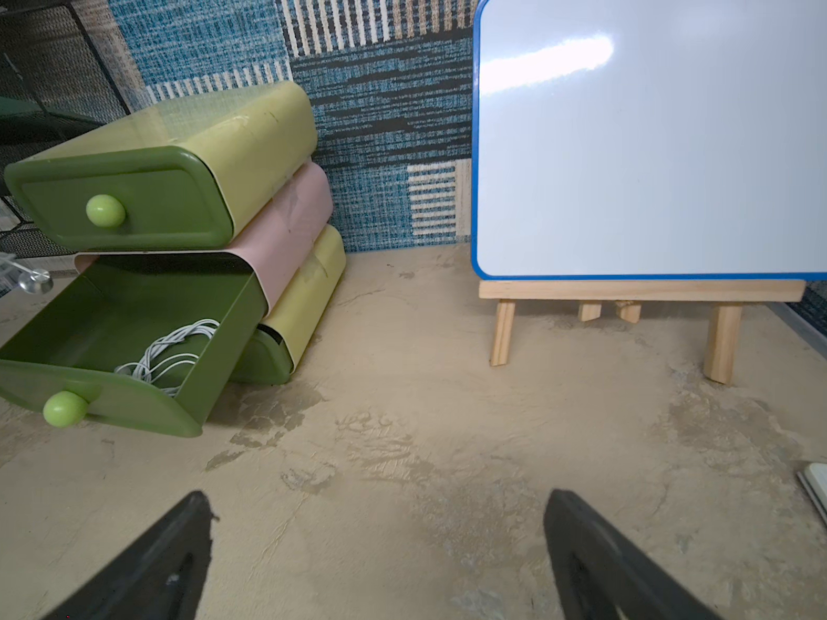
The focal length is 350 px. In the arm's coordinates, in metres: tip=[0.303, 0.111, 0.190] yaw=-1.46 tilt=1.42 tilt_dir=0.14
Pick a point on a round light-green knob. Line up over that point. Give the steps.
Round light-green knob: at (103, 208)
Spot straight below the gripper: below the image
Offset right in the image ≈ -0.215 m
Offset up in the image ≈ 0.215 m
Image right, in the arm's axes = (cos(yaw), sin(yaw)) = (cos(-1.46), sin(-1.46)) = (0.111, -0.994)
Image up, in the arm's axes = (-sin(yaw), cos(yaw)) = (0.994, 0.111)
Move = offset right * image right + offset up * image up = -0.215 * (0.111, -0.994) + 0.215 * (0.994, 0.111) = (0.190, 0.238) m
Target = tip + move = (0.303, 0.111) + (0.190, 0.238) = (0.493, 0.349) m
Distance to move = sqrt(0.190^2 + 0.238^2) = 0.305 m
Lined up before moving (within 0.02 m)? 0.305 >= 0.02, so no
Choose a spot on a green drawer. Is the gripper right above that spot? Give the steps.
Green drawer: at (135, 296)
Spot straight below the gripper: below the image
Offset right in the image ≈ -0.288 m
Offset up in the image ≈ 0.276 m
Image right, in the arm's axes = (cos(yaw), sin(yaw)) = (cos(-1.46), sin(-1.46)) = (0.111, -0.994)
Image up, in the arm's axes = (-sin(yaw), cos(yaw)) = (0.994, 0.111)
Move = offset right * image right + offset up * image up = -0.288 * (0.111, -0.994) + 0.276 * (0.994, 0.111) = (0.242, 0.317) m
Target = tip + move = (0.303, 0.111) + (0.242, 0.317) = (0.545, 0.428) m
Distance to move = sqrt(0.242^2 + 0.317^2) = 0.399 m
Lined up (within 0.02 m)? 0.399 >= 0.02, so no
